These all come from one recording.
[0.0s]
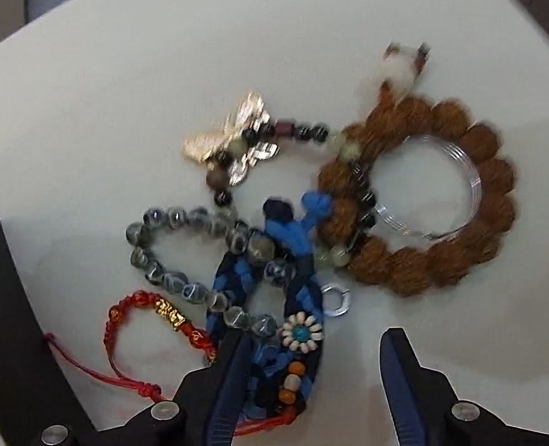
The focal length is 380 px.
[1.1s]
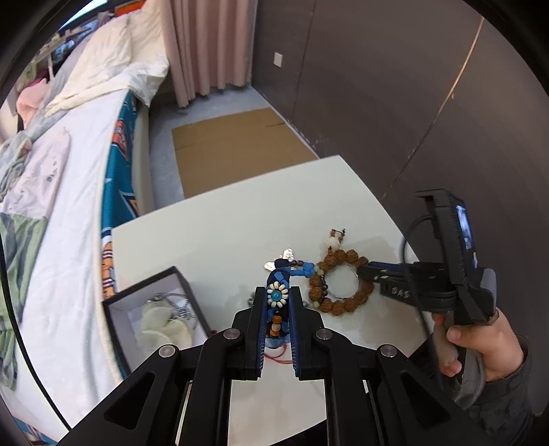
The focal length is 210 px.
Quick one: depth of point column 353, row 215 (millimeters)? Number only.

326

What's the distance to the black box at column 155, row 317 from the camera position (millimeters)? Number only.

200

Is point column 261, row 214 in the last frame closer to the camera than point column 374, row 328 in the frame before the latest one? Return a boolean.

False

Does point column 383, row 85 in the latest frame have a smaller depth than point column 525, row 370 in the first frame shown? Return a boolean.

False

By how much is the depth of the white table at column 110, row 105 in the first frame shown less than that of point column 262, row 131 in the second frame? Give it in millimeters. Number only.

940

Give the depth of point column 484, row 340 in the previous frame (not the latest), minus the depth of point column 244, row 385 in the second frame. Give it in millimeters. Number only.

-58

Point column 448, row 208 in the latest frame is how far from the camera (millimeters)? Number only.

130

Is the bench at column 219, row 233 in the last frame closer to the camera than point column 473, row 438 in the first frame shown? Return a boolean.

False

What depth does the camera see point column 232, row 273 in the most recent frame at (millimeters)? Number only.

264

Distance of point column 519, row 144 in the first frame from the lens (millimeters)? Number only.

164

